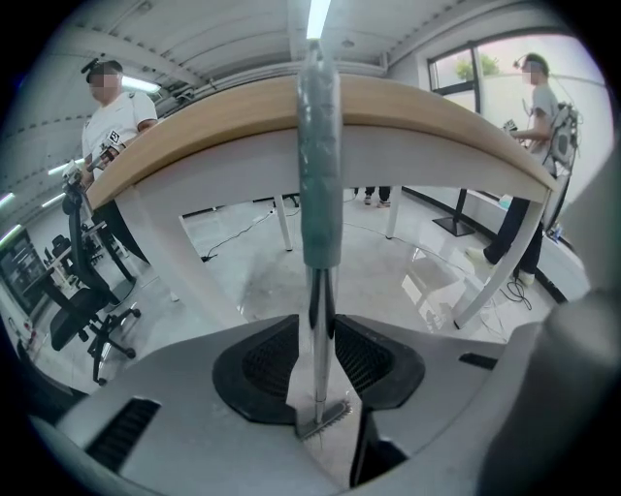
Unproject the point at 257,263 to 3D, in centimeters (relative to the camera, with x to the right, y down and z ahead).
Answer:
(-44.5, 12.2, 113.2)

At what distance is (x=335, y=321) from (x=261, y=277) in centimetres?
99.8

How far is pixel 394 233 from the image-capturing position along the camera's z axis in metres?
1.243

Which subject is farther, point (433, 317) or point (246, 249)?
point (246, 249)

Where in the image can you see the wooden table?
(418,108)

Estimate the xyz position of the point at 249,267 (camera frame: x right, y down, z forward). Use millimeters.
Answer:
(-497, 158, 1096)

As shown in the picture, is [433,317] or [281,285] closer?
[433,317]

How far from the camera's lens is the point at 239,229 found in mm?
1700

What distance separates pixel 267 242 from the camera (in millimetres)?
1367

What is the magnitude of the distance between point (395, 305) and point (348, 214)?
1262mm

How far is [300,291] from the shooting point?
86.8 centimetres

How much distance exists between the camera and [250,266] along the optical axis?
3.608ft

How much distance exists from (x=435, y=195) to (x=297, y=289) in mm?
2490

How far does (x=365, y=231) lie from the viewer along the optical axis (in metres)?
1.339

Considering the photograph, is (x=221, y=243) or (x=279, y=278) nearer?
(x=279, y=278)

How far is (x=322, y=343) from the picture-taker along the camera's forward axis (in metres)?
0.095

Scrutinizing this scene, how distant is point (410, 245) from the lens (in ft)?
3.490

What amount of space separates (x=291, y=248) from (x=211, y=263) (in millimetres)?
767
